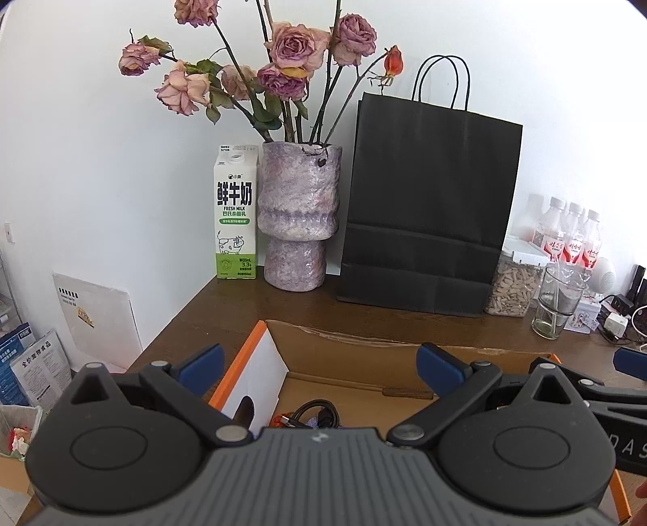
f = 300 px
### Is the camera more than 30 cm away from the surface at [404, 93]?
yes

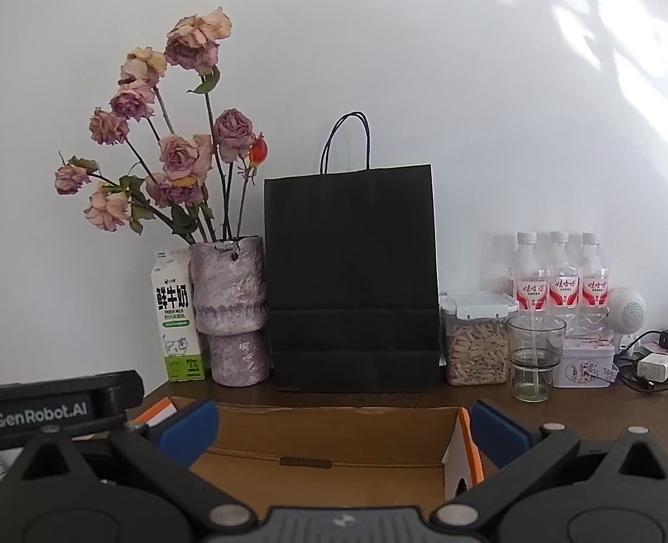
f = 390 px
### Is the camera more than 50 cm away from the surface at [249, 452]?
no

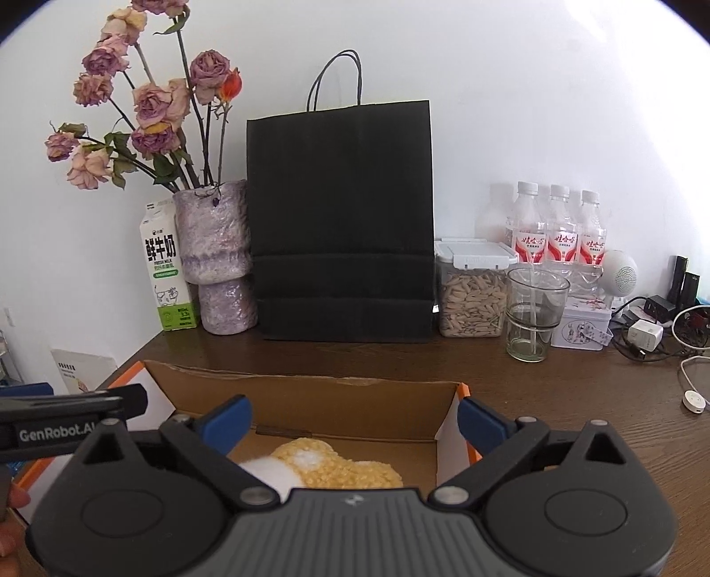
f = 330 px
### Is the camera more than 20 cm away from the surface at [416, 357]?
yes

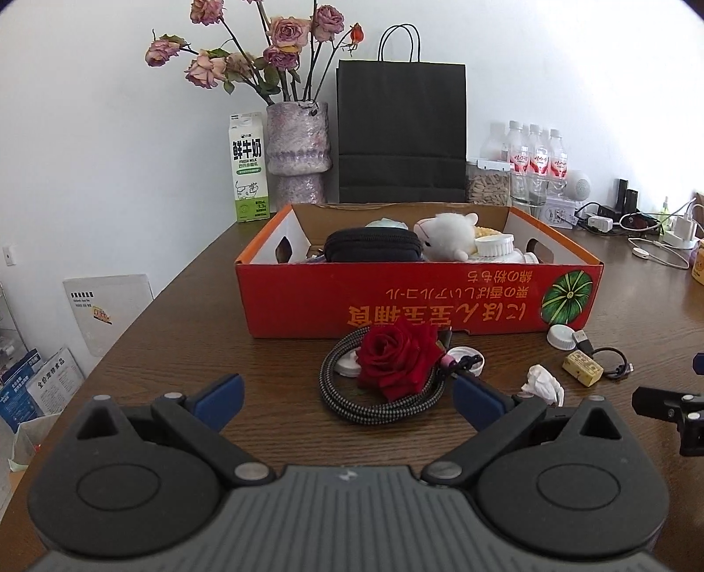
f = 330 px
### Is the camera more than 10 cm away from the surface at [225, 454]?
no

